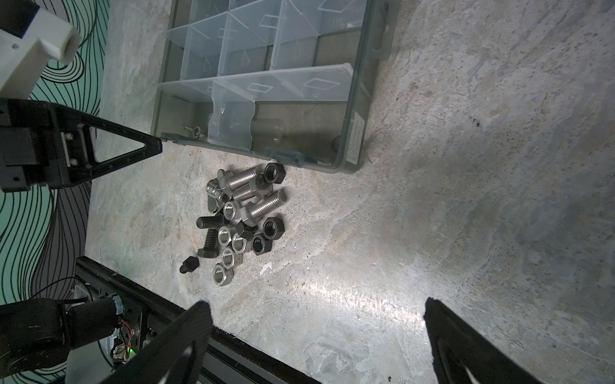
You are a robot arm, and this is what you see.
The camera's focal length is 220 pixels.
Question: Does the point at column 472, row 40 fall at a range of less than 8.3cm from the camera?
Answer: no

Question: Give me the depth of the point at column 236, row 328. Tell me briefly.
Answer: The point at column 236, row 328 sits 26.0cm from the camera.

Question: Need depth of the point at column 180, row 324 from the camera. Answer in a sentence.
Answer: From where the picture was taken, the point at column 180, row 324 is about 7.7cm away.

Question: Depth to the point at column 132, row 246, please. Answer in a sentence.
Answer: The point at column 132, row 246 lies at roughly 41.9cm from the camera.

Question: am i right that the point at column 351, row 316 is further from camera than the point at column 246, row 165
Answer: no

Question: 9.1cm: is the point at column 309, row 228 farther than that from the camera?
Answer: yes

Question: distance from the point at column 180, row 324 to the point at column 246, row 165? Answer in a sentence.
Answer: As the crow flies, the point at column 180, row 324 to the point at column 246, row 165 is 21.1cm.

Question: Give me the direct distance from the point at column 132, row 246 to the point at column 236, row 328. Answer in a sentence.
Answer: From the point at column 132, row 246 to the point at column 236, row 328 it is 30.8cm.

